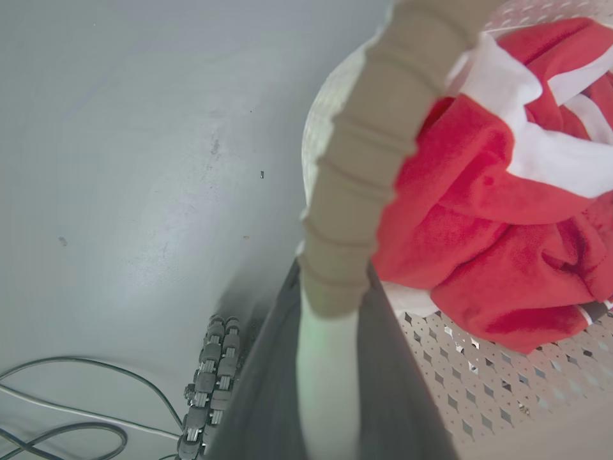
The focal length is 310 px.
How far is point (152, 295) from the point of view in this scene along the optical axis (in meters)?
0.473

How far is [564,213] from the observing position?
155 mm

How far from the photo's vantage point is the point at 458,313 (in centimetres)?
19.8

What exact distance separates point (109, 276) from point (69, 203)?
10.9cm

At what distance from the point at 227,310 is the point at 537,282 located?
418 millimetres

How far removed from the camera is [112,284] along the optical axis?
46.2 centimetres

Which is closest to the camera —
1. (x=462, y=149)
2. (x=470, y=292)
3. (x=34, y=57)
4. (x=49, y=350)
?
(x=462, y=149)

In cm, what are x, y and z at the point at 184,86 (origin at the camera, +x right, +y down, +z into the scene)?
(-15.8, -18.8, 41.7)

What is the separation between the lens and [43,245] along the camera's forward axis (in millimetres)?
439

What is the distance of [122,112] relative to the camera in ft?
1.360

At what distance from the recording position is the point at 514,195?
147 millimetres

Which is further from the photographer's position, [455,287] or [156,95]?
[156,95]

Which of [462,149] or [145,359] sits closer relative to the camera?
[462,149]

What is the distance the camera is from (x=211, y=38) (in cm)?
40.8

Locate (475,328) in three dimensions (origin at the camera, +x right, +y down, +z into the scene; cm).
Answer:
(11.3, 6.6, 20.0)

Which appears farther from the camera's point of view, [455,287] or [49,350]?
[49,350]

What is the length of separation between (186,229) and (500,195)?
401 millimetres

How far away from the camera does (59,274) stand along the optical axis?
17.76 inches

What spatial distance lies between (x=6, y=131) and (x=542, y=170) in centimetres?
56.5

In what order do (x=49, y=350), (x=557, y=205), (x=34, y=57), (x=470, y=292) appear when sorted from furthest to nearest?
1. (x=49, y=350)
2. (x=34, y=57)
3. (x=470, y=292)
4. (x=557, y=205)

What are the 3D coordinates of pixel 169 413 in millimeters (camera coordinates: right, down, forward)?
(-219, 293, 528)

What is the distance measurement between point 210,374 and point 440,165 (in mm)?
319

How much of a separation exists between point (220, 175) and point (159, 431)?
0.434 meters
